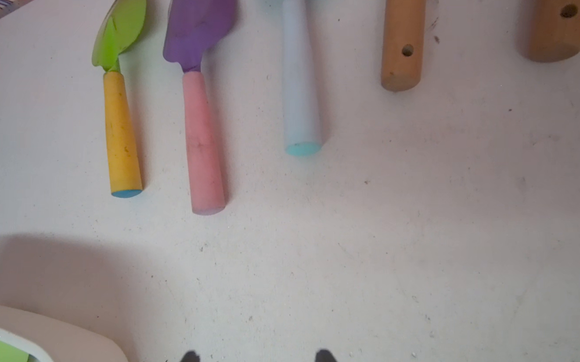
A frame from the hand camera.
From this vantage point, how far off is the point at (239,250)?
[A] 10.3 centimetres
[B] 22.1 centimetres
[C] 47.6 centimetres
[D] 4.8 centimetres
B
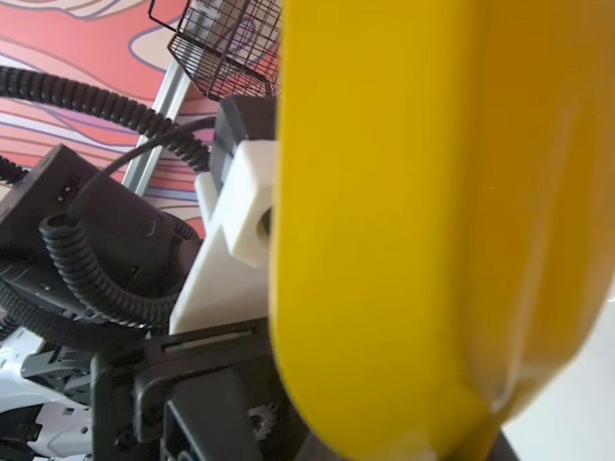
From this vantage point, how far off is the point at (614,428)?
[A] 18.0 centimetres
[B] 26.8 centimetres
B
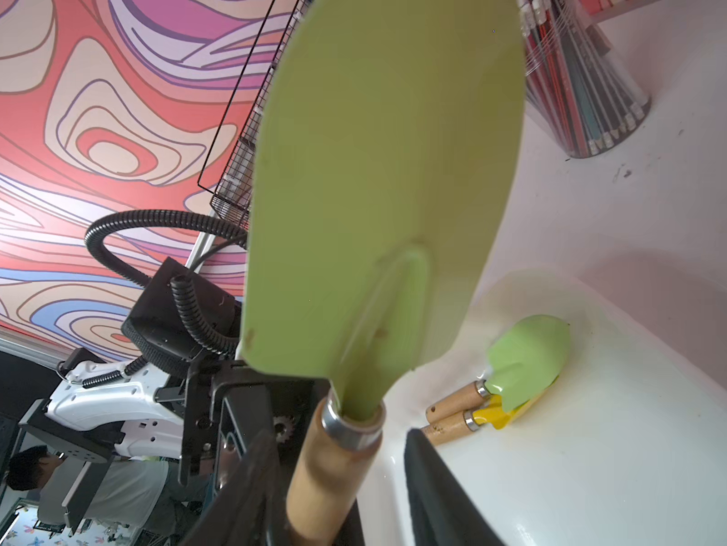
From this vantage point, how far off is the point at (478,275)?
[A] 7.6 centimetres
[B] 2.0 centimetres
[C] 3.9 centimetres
A
